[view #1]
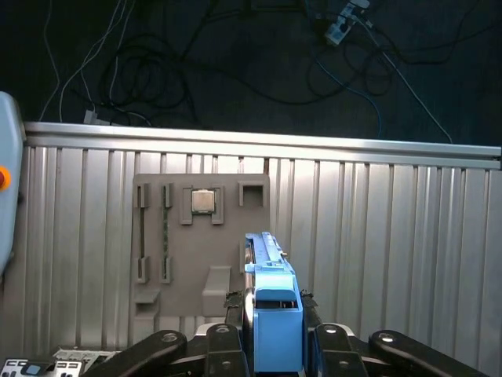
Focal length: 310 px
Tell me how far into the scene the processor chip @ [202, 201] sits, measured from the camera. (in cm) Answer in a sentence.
The distance between the lens and the processor chip @ [202, 201] is 46.0 cm.
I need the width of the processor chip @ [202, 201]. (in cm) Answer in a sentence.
To grasp the processor chip @ [202, 201], the gripper must open about 3.4 cm.
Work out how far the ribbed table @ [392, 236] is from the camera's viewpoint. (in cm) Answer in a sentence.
The distance between the lens and the ribbed table @ [392, 236] is 49.1 cm.
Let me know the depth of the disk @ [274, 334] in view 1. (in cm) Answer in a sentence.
The camera is separated from the disk @ [274, 334] in view 1 by 12.5 cm.
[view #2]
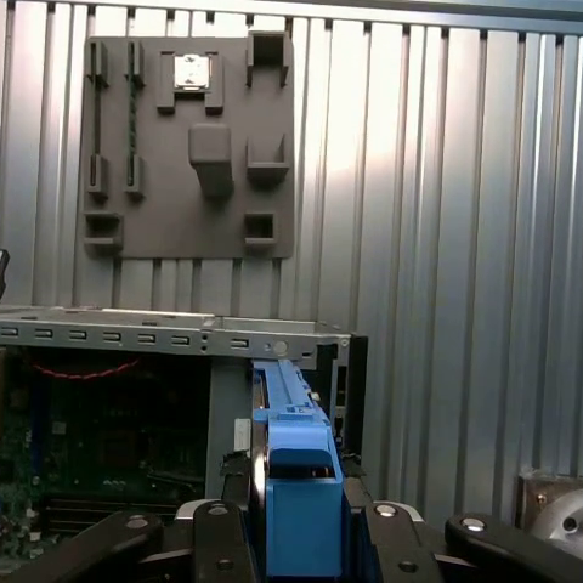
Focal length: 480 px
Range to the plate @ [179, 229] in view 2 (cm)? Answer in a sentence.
As far as I can tell, the plate @ [179, 229] in view 2 is 47.3 cm from the camera.
